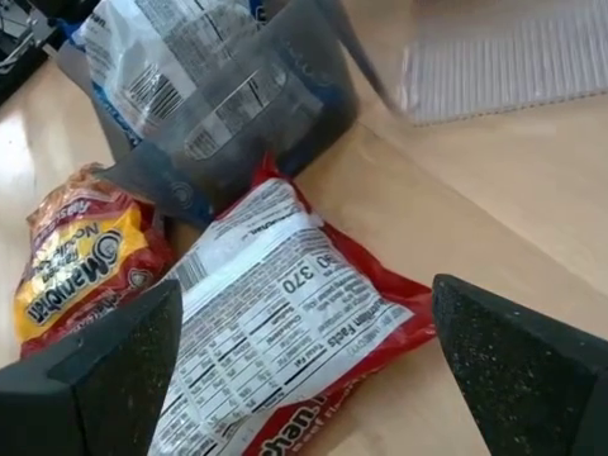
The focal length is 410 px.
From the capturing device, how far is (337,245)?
0.173 metres

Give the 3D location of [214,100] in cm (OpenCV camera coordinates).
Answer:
(-4.3, -6.1, 19.3)

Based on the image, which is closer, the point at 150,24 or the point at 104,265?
the point at 150,24

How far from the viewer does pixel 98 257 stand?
238 mm

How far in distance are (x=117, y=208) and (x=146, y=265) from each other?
45 mm

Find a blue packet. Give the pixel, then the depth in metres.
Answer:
[207,103], 0.192 metres

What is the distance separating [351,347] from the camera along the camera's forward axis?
0.145 m

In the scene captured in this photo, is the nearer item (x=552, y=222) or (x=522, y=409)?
(x=522, y=409)

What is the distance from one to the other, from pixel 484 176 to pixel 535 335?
0.420 feet

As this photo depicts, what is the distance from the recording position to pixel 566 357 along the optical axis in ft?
0.224

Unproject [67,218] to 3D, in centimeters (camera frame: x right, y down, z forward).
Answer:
(-15.7, -0.6, 26.0)

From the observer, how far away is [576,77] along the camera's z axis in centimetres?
19.4

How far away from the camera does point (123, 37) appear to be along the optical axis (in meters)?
0.180

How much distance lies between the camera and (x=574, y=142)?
0.590 feet

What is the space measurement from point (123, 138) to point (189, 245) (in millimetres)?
75

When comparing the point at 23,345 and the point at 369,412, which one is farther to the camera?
the point at 23,345

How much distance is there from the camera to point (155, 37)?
177 millimetres

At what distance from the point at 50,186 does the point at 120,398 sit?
398mm

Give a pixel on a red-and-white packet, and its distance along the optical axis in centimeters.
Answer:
[283, 304], 15.8 centimeters
